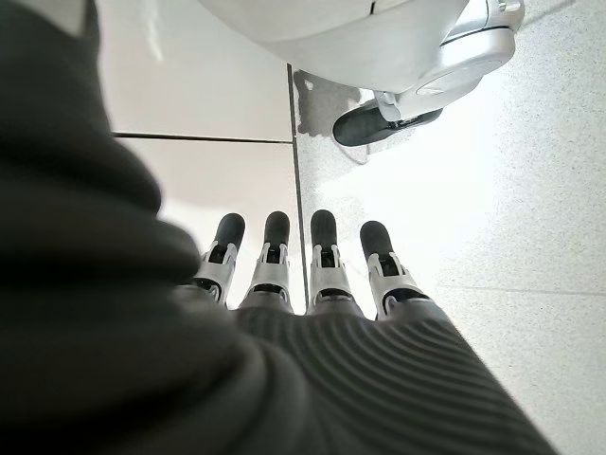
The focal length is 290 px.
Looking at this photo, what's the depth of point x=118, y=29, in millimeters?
around 203 millimeters

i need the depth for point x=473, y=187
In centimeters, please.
around 54.4 centimeters

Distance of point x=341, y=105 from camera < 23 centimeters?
no

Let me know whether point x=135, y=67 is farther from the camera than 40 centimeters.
no

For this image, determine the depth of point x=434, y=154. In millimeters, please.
around 549 millimeters

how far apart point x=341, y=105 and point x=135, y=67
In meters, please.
around 0.431 meters

